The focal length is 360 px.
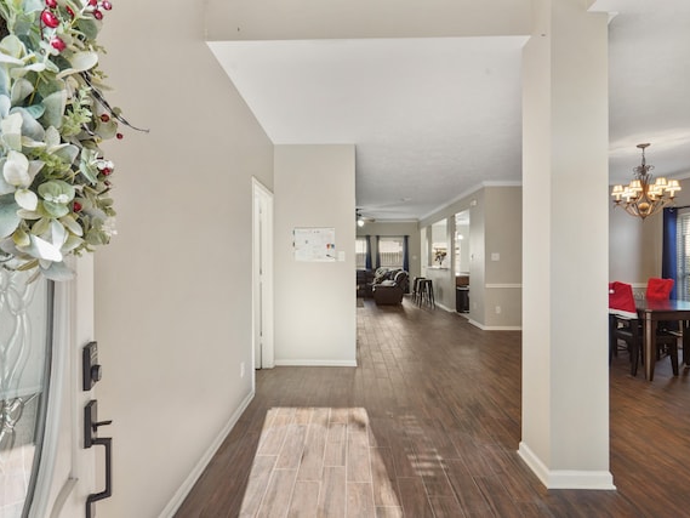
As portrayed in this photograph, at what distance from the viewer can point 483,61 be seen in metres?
2.45

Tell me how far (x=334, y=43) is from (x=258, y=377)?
125 inches

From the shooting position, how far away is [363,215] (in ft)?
36.8

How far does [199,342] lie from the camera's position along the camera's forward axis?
7.00 ft

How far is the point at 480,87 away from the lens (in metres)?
2.83

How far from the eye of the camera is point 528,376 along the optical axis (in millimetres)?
2223

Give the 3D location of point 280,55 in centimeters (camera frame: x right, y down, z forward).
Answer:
(-44, -138, 240)

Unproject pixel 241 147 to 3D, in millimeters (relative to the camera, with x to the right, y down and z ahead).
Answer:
(-877, -947, 3014)

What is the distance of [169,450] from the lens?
177cm

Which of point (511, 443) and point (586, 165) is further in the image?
point (511, 443)

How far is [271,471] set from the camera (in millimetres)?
2134

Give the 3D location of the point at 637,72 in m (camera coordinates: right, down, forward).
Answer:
(2.22, -1.42, 2.71)

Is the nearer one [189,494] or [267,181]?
[189,494]

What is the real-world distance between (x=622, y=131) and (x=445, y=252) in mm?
7502

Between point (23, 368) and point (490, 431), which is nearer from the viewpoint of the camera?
point (23, 368)

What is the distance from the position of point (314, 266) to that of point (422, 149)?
2.01 meters

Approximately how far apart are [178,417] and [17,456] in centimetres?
136

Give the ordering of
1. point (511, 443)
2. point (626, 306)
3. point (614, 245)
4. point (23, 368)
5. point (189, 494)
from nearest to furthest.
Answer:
point (23, 368)
point (189, 494)
point (511, 443)
point (626, 306)
point (614, 245)

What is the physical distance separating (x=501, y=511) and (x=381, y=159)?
410 cm

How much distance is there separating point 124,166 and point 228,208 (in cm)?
126

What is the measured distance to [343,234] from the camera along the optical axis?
4219 millimetres

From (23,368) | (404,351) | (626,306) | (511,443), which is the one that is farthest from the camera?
(404,351)

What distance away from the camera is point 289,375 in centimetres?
387
